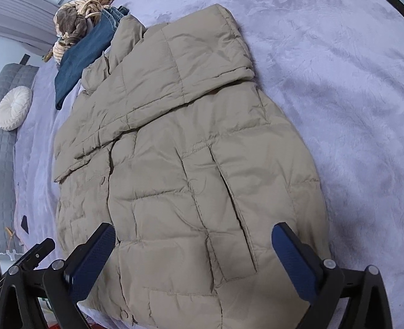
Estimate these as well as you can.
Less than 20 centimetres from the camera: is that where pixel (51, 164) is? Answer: Nope
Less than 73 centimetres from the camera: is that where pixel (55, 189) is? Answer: Yep
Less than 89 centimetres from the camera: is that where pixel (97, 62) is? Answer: Yep
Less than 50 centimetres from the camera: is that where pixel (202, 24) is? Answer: Yep
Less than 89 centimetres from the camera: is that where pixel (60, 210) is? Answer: Yep
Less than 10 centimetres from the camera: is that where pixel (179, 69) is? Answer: Nope
